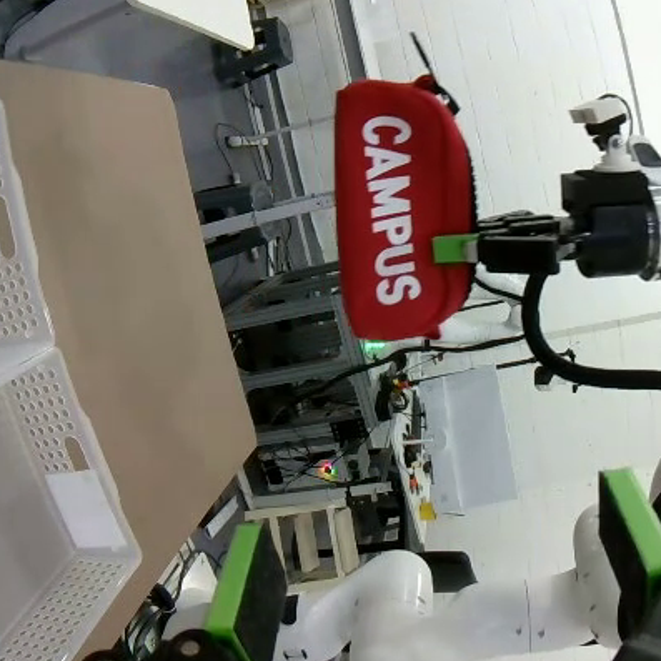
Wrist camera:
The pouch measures 4.2 inches across.
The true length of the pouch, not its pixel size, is 8.0 inches.
